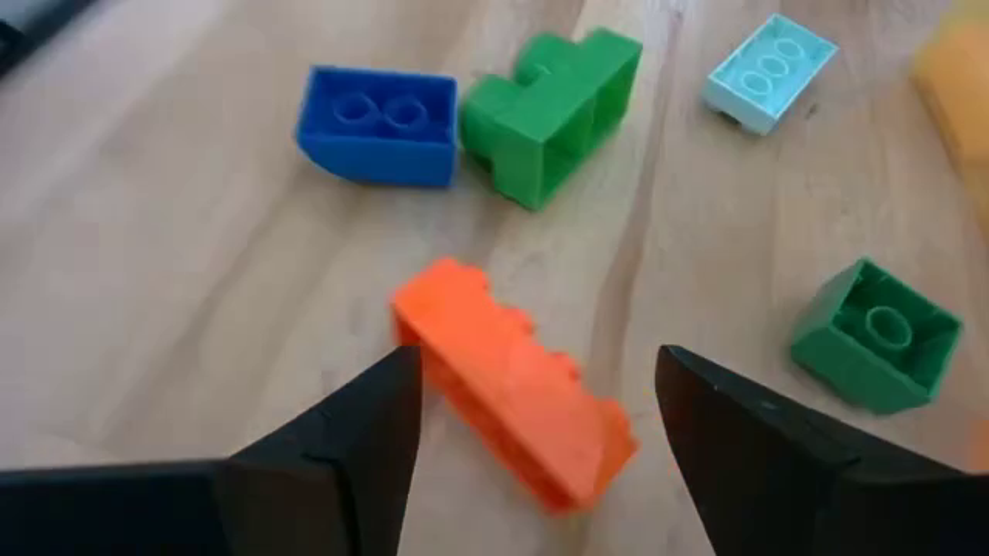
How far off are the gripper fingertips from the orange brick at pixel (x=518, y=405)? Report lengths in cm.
1.1 centimetres
